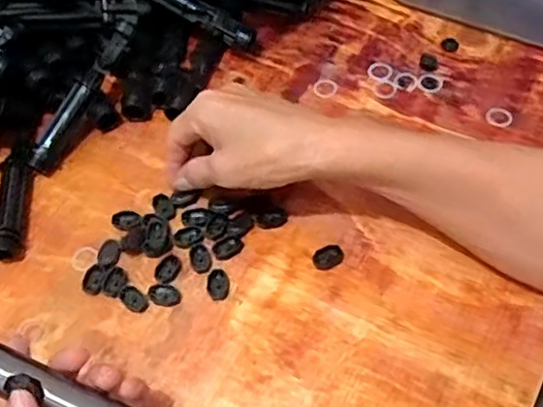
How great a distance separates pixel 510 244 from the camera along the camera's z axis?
39.9cm

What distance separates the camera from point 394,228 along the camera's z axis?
460 millimetres

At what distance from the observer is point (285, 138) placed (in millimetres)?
409

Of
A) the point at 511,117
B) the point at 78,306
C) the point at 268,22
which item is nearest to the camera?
the point at 78,306

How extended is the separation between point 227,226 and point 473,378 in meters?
0.198

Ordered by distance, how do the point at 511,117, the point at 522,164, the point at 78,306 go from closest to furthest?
the point at 522,164 → the point at 78,306 → the point at 511,117

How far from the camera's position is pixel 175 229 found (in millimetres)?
468

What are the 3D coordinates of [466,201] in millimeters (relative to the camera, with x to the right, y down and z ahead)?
(123, -2, 399)

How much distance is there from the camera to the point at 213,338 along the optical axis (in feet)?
1.399

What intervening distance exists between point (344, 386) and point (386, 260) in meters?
0.095

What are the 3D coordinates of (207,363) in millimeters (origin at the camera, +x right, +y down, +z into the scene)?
(-43, 107, 418)

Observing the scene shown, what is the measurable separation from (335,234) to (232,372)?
0.125 meters

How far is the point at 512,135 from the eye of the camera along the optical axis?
0.500 meters

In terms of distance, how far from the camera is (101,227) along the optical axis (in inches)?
18.70

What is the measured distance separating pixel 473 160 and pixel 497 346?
0.122m

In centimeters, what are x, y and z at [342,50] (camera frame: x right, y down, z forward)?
(6.4, -13.6, 56.3)

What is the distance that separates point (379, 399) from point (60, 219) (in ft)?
0.892

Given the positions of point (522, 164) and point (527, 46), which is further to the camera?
point (527, 46)

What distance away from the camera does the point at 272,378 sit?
0.409m

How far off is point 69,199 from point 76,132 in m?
0.057

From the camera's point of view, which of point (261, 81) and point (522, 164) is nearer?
point (522, 164)

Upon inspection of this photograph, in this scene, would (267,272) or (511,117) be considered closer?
(267,272)

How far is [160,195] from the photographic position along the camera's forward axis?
18.97 inches
